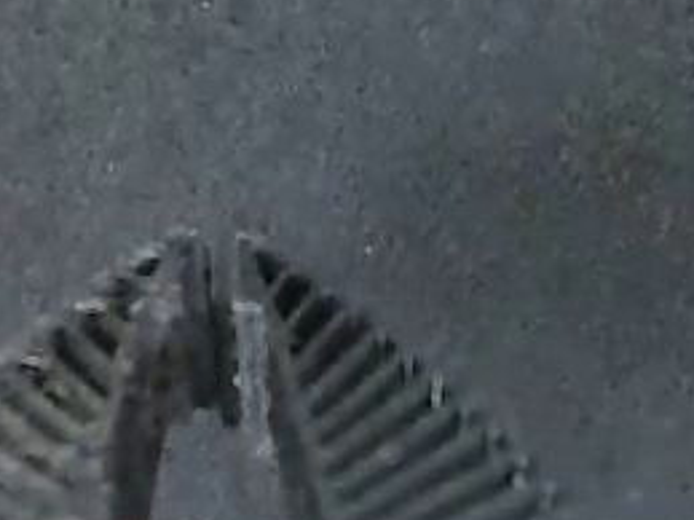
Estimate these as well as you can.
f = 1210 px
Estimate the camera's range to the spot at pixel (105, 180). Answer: 15.7 cm.
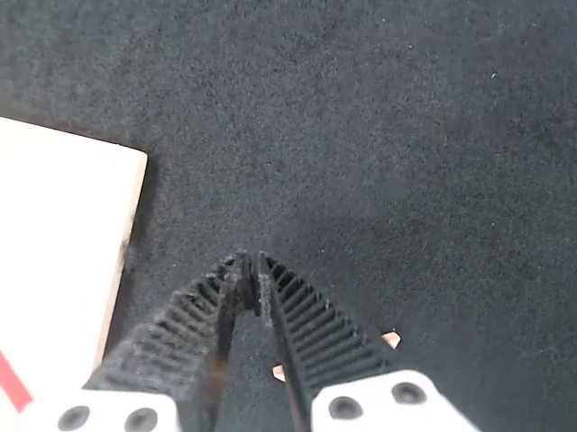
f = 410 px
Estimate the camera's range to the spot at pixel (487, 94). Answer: 16.0 cm.
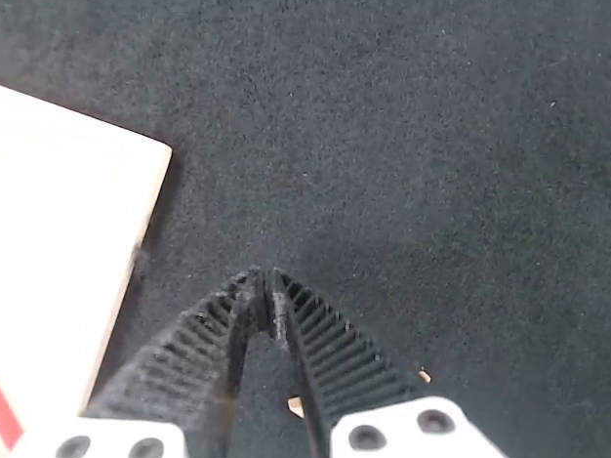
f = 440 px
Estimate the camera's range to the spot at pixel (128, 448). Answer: 7.1 cm.
